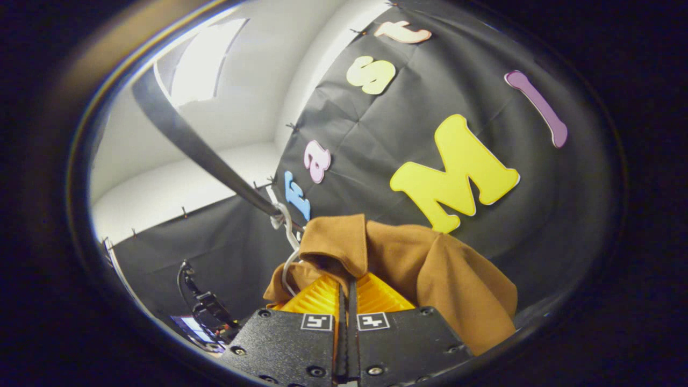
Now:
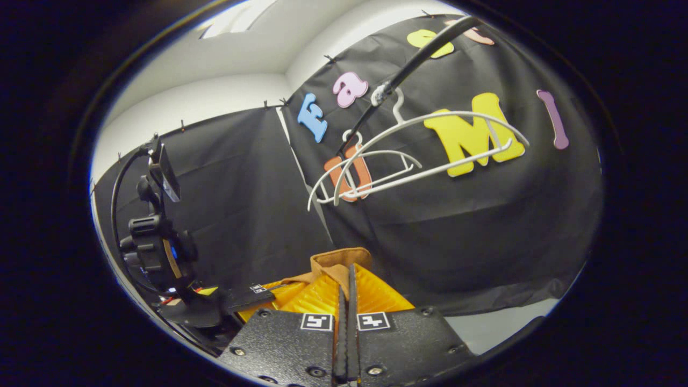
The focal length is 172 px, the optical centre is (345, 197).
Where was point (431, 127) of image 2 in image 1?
[399, 189]
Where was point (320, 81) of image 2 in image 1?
[293, 156]
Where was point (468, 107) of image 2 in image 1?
[434, 147]
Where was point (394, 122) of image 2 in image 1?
[364, 192]
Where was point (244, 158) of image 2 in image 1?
[246, 242]
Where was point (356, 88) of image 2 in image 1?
[321, 160]
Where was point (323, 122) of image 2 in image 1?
[306, 201]
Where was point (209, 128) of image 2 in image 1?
[209, 213]
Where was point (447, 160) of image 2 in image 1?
[428, 223]
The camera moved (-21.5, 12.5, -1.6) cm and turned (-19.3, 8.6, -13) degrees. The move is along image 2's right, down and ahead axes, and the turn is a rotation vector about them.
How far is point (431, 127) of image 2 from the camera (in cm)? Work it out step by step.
Same point in image 1: (399, 189)
Lens distortion: too large to triangulate
Depth by eye ≈ 57.4 cm
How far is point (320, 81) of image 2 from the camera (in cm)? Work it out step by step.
Same point in image 1: (293, 156)
Lens distortion: too large to triangulate
Depth by eye ≈ 87.5 cm
